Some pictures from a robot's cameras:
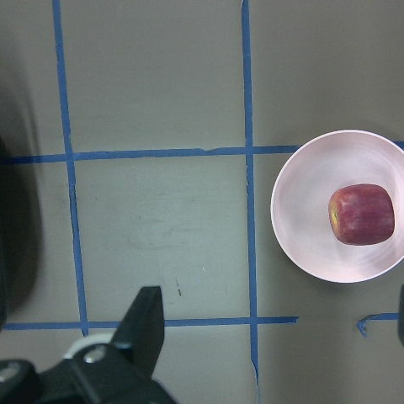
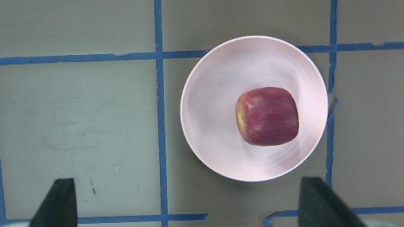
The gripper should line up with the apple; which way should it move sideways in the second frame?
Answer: Right.
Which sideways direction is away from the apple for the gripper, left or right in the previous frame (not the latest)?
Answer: Left.
